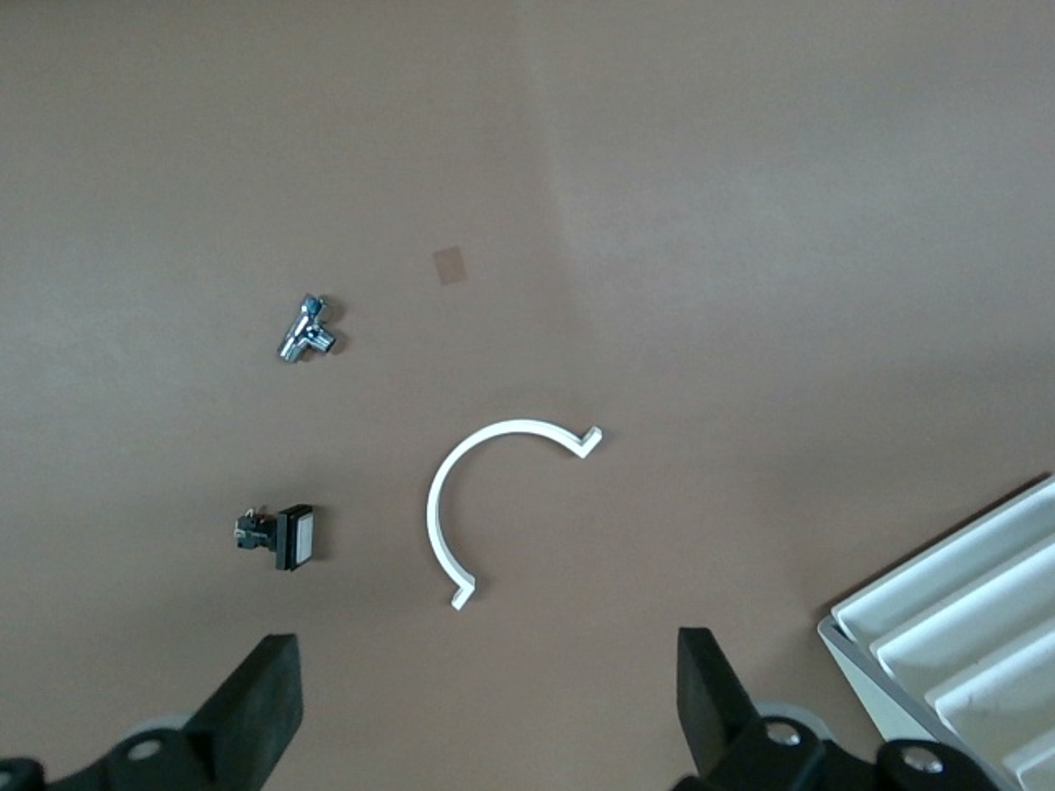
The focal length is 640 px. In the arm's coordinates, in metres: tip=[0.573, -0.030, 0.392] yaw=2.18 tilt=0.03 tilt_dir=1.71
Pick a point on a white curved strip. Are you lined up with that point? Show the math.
White curved strip: at (511, 427)
Spot straight below the gripper: (509, 429)
Gap right in the image: about 0.003 m
Gap up in the image: about 0.002 m
Image right, in the arm's axes = (cos(yaw), sin(yaw)) = (cos(2.18), sin(2.18)) = (-0.572, 0.820)
Image up, in the arm's axes = (-sin(yaw), cos(yaw)) = (-0.820, -0.572)
Move = gap right * image right + gap up * image up = 0.003 * (-0.572, 0.820) + 0.002 * (-0.820, -0.572) = (-0.003, 0.001) m
Target = tip + move = (0.573, -0.030) + (-0.003, 0.001) = (0.570, -0.029) m
Length of the move = sqrt((-0.003)^2 + 0.001^2) = 0.003 m
Lined up (within 0.02 m)? 0.003 < 0.02, so yes
